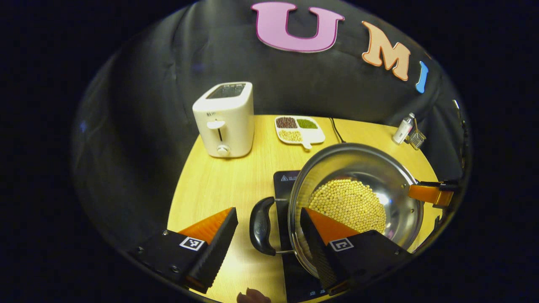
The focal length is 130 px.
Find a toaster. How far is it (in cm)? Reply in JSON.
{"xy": [225, 120], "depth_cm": 23.2}
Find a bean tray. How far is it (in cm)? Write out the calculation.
Location: (299, 129)
Endpoints: (275, 124), (325, 138)
Apparent size = √((325 - 275)² + (138 - 124)²) = 52 px
Physical size ≈ 16.9 cm
Distance = focal length × physical size / apparent size = 130 × 16.9 / 52 = 42.2 cm
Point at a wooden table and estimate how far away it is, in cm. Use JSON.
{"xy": [219, 185], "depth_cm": 26.0}
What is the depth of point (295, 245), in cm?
10.1
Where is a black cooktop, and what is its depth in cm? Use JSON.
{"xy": [283, 181], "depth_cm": 23.4}
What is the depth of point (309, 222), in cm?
10.7
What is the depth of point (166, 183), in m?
0.458
